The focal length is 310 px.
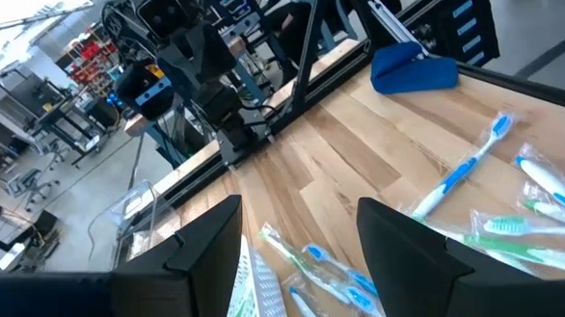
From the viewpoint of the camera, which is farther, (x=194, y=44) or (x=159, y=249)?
(x=194, y=44)

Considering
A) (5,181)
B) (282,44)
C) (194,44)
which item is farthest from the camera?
(5,181)

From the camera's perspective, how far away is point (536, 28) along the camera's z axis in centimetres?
175.1

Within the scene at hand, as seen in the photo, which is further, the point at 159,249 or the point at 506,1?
the point at 506,1

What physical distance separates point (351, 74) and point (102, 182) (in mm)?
4233

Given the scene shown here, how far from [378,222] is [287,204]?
424mm

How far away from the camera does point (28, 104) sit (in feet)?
15.817

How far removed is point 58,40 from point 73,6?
0.597 meters

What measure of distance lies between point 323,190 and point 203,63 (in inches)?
10.59

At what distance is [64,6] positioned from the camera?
4739mm

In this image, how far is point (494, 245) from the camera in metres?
0.289

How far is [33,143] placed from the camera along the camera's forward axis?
502.9 centimetres

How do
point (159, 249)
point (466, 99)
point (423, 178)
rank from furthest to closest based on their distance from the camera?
point (466, 99) → point (423, 178) → point (159, 249)

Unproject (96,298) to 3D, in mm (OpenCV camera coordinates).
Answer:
(-21, 16, 34)

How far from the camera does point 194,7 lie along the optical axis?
351 millimetres

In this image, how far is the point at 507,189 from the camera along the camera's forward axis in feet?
1.086

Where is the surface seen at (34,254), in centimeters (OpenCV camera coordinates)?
(-280.1, 108.9, 340.8)

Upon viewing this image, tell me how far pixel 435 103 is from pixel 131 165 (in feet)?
13.104

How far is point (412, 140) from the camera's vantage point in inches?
17.93

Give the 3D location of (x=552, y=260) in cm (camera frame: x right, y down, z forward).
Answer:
(22.4, 8.5, 26.0)

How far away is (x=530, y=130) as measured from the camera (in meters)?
0.363

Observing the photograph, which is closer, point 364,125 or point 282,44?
point 364,125

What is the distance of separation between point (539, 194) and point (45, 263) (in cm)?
416.0
